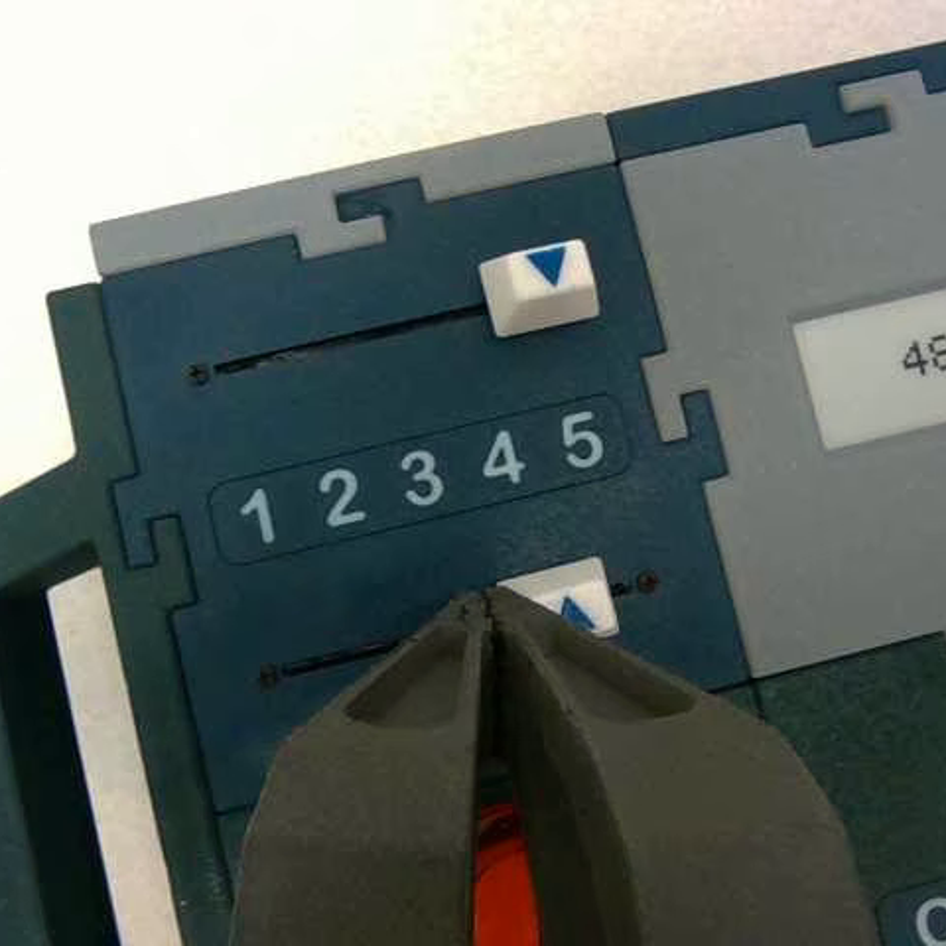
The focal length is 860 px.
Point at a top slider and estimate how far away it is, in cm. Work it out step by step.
Position in the image: (542, 290)
Endpoints: (487, 300), (595, 276)
Apparent span = √((595 − 487)² + (300 − 276)²) = 111 px
Physical span ≈ 1.9 cm
Distance from the camera = focal length × physical span / apparent span = 860 × 1.9 / 111 = 14.7 cm
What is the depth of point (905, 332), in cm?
16.0
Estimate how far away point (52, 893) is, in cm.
15.2
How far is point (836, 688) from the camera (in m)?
0.154
